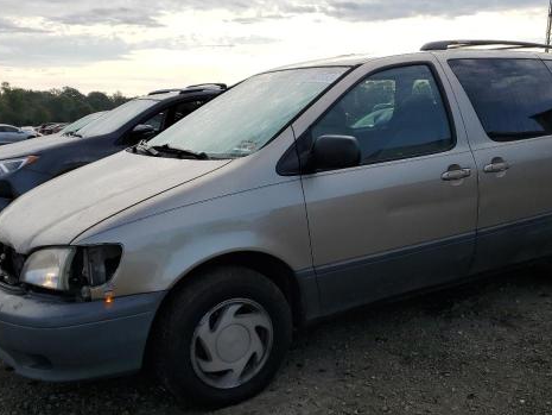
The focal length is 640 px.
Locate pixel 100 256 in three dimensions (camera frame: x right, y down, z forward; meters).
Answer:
(-0.76, 0.21, 2.80)

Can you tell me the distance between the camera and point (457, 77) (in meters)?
3.89

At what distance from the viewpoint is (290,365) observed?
3.57m

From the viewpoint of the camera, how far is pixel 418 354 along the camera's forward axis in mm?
3628

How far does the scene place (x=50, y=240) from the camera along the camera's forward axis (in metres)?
2.87

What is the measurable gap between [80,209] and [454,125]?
2.17m

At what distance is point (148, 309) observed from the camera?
2.83m

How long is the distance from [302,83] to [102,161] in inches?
53.5

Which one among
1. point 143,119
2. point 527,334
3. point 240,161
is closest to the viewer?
point 240,161

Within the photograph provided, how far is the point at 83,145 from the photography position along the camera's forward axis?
6778mm

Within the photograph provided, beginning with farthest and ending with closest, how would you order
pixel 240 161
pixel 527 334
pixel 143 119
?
1. pixel 143 119
2. pixel 527 334
3. pixel 240 161

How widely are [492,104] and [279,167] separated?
5.34 feet

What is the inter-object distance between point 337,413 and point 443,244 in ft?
3.99

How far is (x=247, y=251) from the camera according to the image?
10.0 ft

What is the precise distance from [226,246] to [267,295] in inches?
13.5

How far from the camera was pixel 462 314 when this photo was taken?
4.18 m

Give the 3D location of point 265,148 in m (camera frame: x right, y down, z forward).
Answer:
(-0.05, -0.30, 3.23)

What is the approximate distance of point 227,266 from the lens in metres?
3.06

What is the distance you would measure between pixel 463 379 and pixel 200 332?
144cm

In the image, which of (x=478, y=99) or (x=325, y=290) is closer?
(x=325, y=290)

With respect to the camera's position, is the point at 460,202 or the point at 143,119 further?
the point at 143,119

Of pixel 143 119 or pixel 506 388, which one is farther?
pixel 143 119

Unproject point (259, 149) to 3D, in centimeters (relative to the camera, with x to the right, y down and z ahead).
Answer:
(-8, -30, 325)
